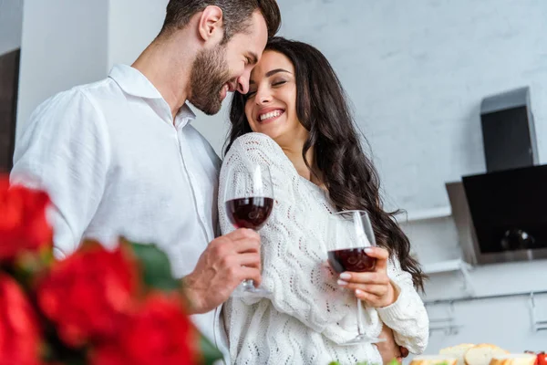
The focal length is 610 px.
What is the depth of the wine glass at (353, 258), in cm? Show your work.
Edges: (346, 210), (359, 344)
Physical span ≈ 25.0 cm
Span in the image = √((359 - 346)² + (344 - 210)²) = 135 px
Depth = focal length · physical span / span in the image = 610 · 25.0 / 135 = 113.0 cm
